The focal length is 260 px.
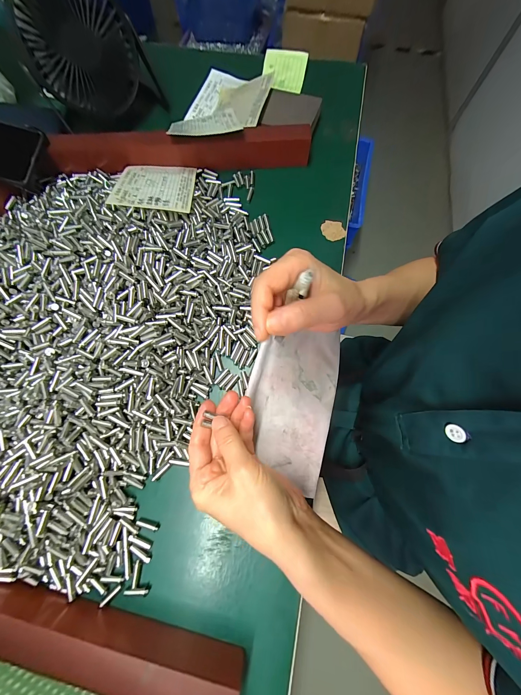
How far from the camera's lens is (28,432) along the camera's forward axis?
0.24 metres

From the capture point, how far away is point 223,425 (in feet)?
0.71

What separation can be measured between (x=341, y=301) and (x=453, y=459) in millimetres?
116

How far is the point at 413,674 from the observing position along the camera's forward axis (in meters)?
0.17

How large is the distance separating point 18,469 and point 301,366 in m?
0.27

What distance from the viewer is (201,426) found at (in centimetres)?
22.2

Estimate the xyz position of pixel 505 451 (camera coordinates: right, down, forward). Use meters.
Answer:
(0.121, 0.051, 0.129)

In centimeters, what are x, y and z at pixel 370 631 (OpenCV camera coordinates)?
(7.5, 19.2, 17.6)

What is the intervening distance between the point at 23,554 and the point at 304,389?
286 mm

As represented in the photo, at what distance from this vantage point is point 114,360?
255 millimetres

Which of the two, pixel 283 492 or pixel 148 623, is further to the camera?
pixel 148 623

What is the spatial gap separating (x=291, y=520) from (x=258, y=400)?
11.2 cm

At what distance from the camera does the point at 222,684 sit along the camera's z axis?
7.26 inches

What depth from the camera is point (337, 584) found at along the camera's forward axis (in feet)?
0.58

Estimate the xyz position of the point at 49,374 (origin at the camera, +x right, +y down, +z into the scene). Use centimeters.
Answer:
(-20.8, 2.7, 25.8)

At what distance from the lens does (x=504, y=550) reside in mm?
124

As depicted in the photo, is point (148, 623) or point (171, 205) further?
point (171, 205)

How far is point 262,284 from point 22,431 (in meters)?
0.26

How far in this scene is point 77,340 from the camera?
25.7 cm

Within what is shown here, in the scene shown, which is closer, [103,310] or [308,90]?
[103,310]

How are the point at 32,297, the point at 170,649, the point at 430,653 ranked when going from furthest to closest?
the point at 32,297 > the point at 170,649 > the point at 430,653

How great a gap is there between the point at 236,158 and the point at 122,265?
0.21 metres

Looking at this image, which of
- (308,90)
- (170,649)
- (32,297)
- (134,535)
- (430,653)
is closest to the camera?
(430,653)
